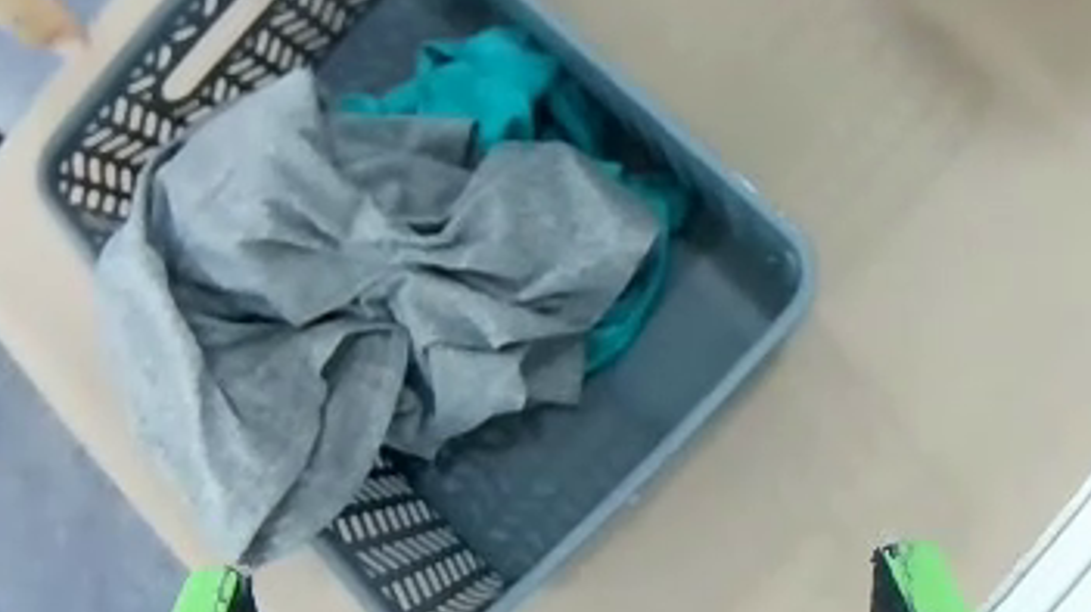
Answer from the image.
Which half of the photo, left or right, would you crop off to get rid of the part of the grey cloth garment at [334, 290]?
left

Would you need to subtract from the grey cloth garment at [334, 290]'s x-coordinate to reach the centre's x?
no

